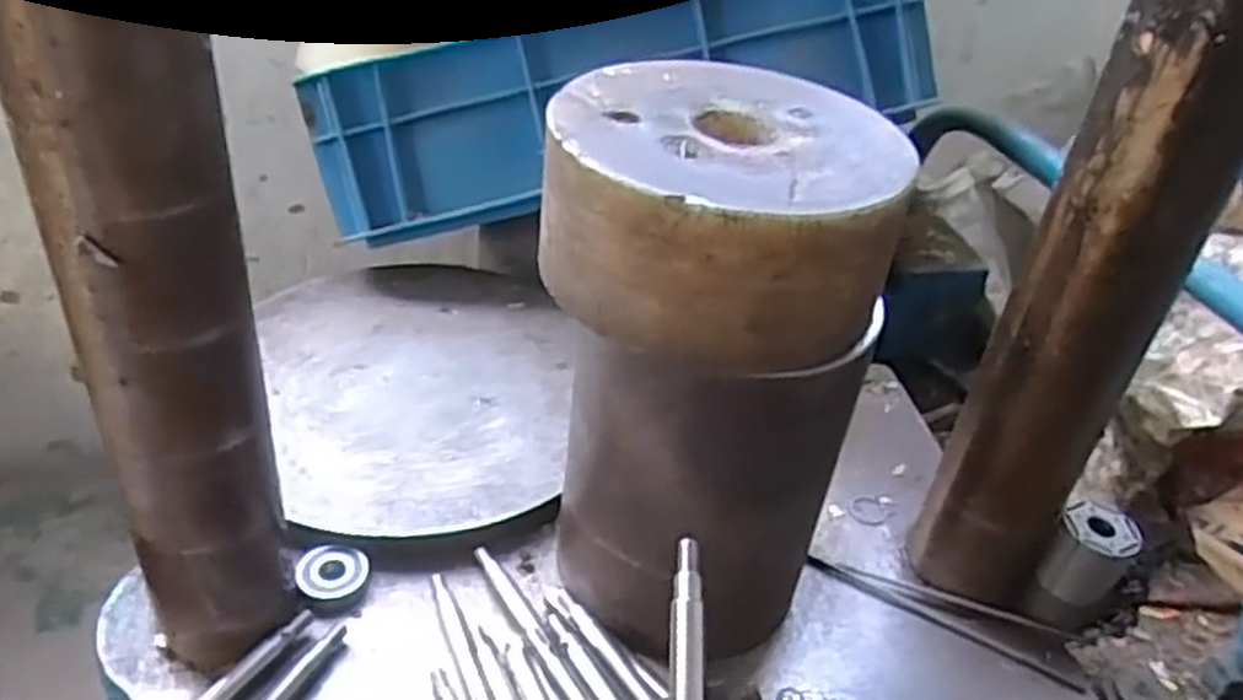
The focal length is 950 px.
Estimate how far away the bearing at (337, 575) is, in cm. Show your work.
Edge pixels: (294, 578), (369, 578)
Actual size ≈ 3.9 cm
Apparent size = 369 - 294 = 75 px
Distance from the camera = focal length · actual size / apparent size = 950 · 3.9 / 75 = 49.4 cm
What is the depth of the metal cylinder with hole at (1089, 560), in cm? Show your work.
Edge pixels: (1113, 508), (1069, 604)
Actual size ≈ 5.6 cm
Apparent size = √((1113 - 1069)² + (604 - 508)²) = 106 px
Distance from the camera = focal length · actual size / apparent size = 950 · 5.6 / 106 = 50.2 cm
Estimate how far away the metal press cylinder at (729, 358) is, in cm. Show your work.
Edge pixels: (744, 64), (710, 656)
Actual size ≈ 28.0 cm
Apparent size = √((744 - 710)² + (656 - 64)²) = 593 px
Distance from the camera = focal length · actual size / apparent size = 950 · 28.0 / 593 = 44.9 cm
